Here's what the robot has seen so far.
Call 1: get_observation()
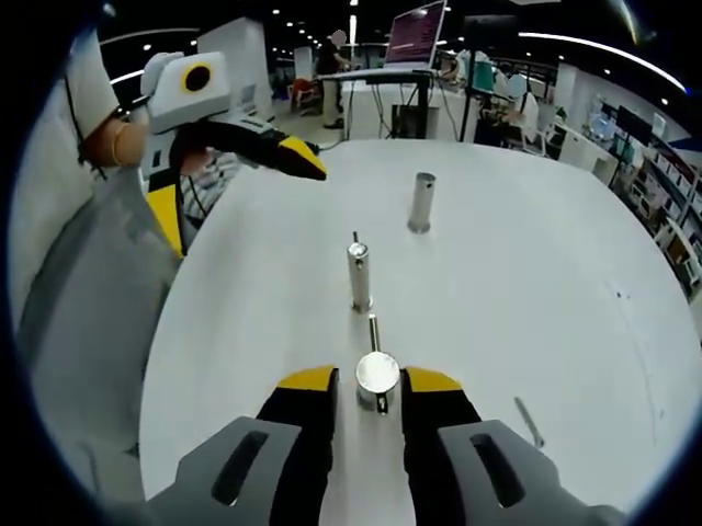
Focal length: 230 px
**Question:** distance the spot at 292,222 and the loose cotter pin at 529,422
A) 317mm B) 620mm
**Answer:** A

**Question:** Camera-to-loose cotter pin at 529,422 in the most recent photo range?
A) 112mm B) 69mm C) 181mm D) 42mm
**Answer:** A

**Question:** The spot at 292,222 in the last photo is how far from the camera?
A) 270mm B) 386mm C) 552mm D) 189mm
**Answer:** A

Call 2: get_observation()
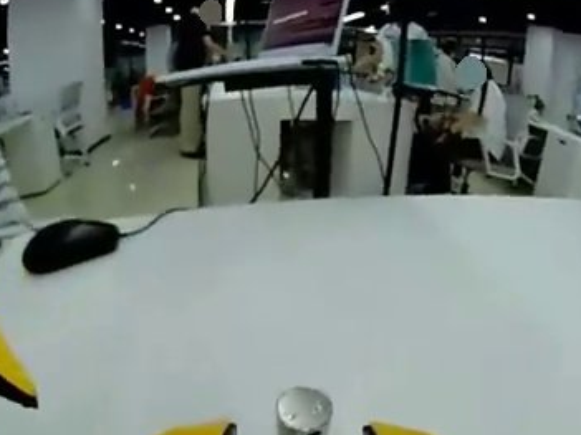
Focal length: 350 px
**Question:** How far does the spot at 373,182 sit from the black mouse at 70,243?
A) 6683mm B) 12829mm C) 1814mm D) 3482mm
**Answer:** C

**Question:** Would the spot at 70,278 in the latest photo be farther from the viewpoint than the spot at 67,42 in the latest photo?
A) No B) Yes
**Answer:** A

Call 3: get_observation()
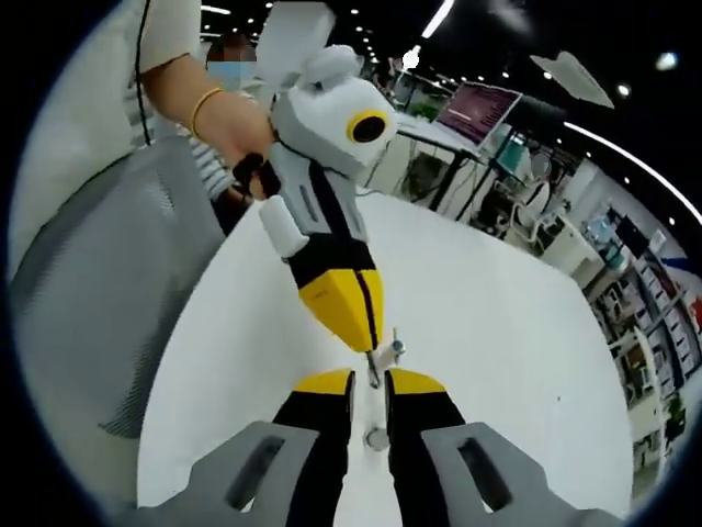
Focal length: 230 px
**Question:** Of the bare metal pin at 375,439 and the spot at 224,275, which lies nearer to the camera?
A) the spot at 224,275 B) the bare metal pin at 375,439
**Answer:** B

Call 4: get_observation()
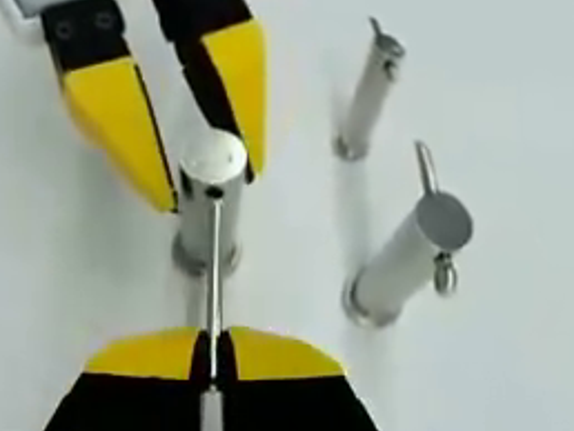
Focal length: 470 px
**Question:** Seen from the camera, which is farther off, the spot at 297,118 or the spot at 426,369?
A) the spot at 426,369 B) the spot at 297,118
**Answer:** B

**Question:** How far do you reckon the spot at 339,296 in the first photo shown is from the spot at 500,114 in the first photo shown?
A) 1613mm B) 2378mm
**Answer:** B

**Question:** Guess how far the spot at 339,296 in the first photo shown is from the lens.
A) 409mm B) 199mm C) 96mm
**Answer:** B

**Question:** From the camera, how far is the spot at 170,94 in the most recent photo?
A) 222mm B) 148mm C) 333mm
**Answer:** A

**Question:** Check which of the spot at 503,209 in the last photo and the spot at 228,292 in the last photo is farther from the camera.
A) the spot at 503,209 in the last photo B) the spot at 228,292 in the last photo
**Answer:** A

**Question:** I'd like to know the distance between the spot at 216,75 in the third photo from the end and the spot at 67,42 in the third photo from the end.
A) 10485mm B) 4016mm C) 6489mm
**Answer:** B

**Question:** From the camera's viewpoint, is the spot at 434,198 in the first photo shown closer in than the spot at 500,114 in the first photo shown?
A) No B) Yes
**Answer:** B

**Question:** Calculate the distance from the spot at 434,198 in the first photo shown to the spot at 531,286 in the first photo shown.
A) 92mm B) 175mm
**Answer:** B

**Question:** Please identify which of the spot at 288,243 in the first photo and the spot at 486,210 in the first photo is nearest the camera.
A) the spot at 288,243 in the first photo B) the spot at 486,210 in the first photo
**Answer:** A

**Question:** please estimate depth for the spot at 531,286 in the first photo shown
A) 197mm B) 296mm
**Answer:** A

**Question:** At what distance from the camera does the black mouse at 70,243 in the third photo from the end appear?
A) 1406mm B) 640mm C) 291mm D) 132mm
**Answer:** C

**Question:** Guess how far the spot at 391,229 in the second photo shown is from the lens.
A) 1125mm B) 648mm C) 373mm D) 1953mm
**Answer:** C

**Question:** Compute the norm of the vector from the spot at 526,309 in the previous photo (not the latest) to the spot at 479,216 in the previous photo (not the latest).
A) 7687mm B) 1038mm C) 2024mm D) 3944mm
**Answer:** C

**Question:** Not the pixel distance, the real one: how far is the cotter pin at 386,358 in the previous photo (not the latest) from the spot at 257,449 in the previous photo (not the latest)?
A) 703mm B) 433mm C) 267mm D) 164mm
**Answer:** D

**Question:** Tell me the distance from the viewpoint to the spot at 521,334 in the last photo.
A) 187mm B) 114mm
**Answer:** A

